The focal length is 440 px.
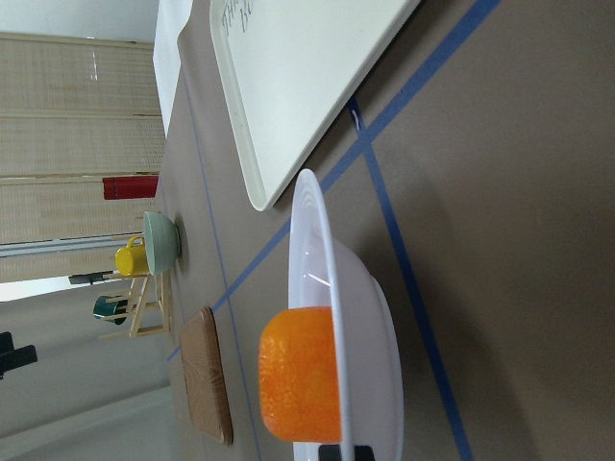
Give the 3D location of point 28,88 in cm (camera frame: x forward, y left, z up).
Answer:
(200.4, 126.9, 63.6)

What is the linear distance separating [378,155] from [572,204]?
0.408ft

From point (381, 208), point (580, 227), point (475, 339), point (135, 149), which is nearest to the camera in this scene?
point (580, 227)

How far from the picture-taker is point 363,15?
10.45 inches

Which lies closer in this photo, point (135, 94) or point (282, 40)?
point (282, 40)

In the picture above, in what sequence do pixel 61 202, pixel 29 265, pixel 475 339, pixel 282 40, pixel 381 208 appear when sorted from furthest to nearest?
pixel 61 202 → pixel 29 265 → pixel 282 40 → pixel 381 208 → pixel 475 339

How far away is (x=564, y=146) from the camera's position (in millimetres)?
165

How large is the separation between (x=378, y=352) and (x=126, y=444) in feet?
5.70

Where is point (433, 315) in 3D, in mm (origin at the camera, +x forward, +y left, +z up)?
(237, -67, -46)

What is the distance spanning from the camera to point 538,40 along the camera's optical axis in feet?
0.56

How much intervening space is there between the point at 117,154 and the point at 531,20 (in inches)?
83.07

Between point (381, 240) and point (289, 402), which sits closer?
point (289, 402)

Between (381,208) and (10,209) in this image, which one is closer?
(381,208)

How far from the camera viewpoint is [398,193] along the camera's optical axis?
255 millimetres

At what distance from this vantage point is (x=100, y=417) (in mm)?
1588

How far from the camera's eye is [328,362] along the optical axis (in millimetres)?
192

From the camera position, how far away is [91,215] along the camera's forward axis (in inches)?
73.13

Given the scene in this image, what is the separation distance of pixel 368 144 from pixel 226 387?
1.743 feet

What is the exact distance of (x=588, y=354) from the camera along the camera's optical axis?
16.4 cm

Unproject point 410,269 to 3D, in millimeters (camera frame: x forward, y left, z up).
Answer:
(251, -58, -23)

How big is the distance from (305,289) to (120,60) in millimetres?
2335

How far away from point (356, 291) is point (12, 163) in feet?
6.84

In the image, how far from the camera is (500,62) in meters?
0.19
